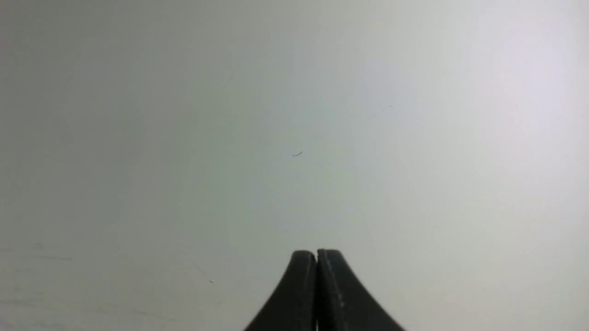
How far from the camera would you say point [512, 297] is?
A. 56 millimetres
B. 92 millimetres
B
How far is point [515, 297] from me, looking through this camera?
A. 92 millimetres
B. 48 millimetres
A
